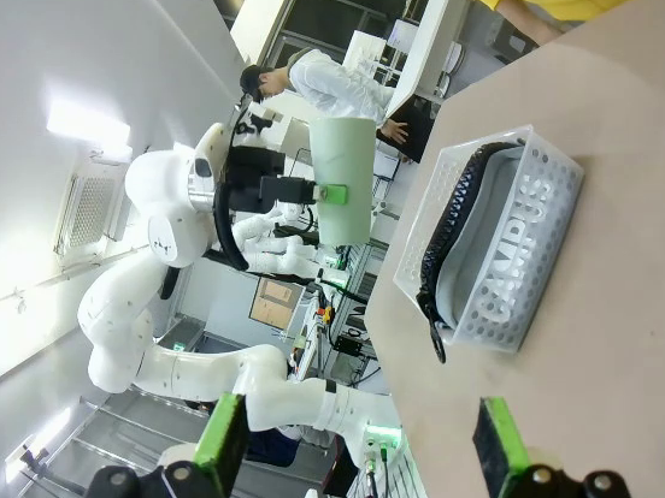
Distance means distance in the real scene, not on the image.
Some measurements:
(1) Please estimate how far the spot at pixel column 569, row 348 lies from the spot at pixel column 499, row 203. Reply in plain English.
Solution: As the crow flies, the spot at pixel column 569, row 348 to the spot at pixel column 499, row 203 is 15.1 centimeters.
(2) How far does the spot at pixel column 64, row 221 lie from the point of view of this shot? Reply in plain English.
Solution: From the lens, the spot at pixel column 64, row 221 is about 236.8 centimeters away.
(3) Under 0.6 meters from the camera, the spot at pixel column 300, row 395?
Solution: nope
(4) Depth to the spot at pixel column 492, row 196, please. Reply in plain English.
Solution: From the viewpoint of this photo, the spot at pixel column 492, row 196 is 39.5 centimeters away.
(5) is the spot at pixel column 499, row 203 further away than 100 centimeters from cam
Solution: nope
